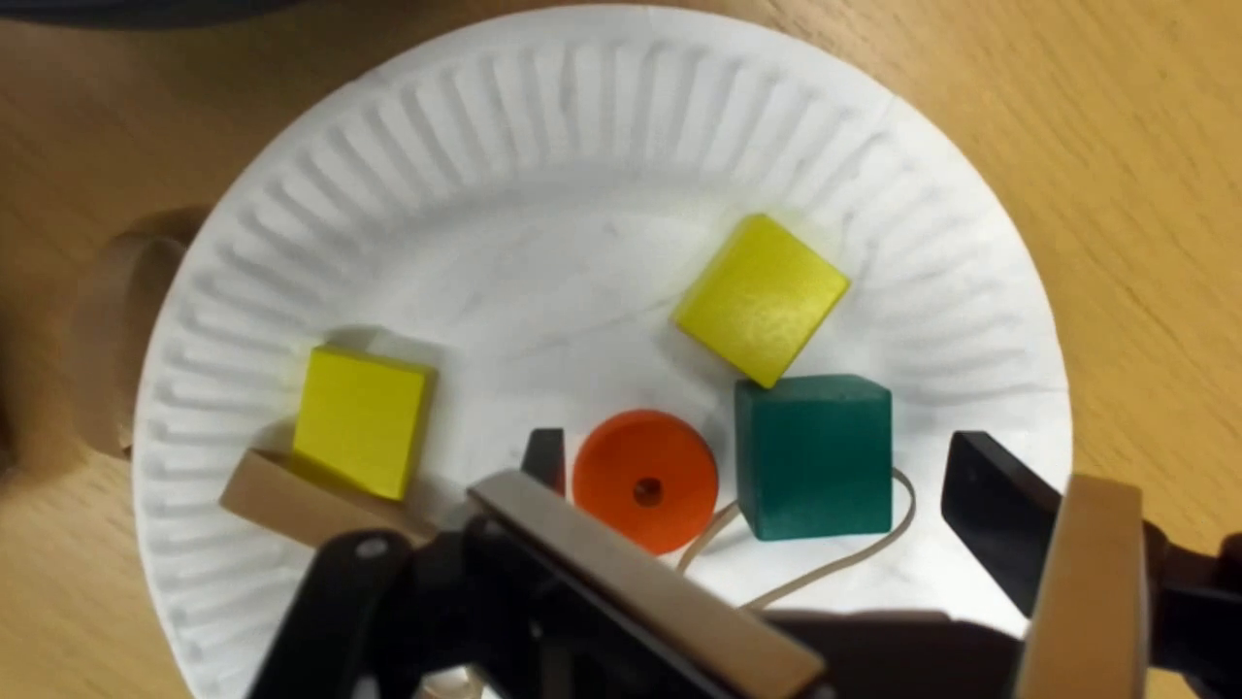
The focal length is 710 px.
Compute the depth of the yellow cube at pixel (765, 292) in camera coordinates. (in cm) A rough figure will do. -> 16 cm
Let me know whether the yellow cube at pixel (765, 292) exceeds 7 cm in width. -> No
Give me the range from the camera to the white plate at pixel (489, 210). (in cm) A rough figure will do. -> 17 cm
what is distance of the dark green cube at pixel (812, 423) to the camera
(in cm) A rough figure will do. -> 16 cm
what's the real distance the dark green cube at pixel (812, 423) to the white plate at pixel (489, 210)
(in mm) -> 89 mm
